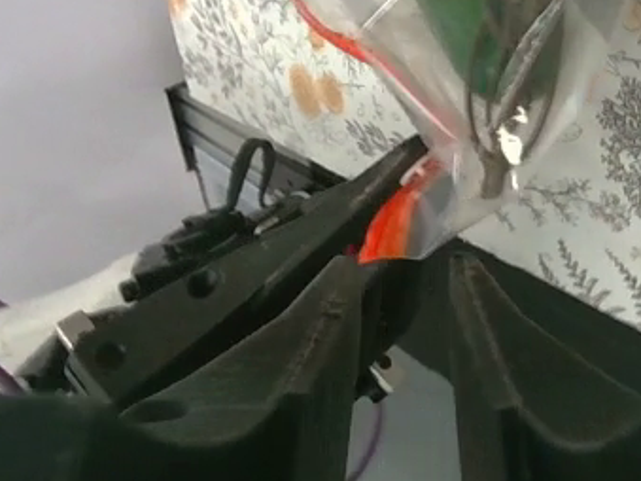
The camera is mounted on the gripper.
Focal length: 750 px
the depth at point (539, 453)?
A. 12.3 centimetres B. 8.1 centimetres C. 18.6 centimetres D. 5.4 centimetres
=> D
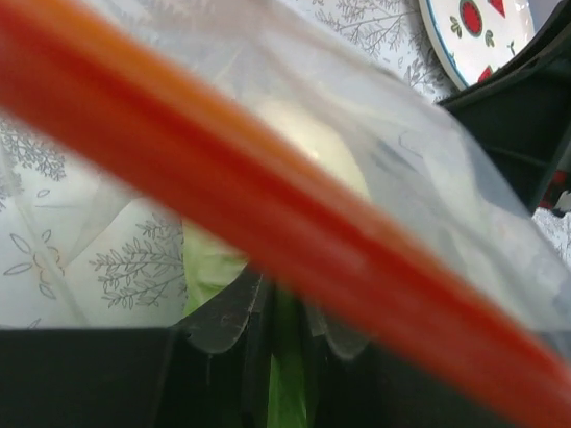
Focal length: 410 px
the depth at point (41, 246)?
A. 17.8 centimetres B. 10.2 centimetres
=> A
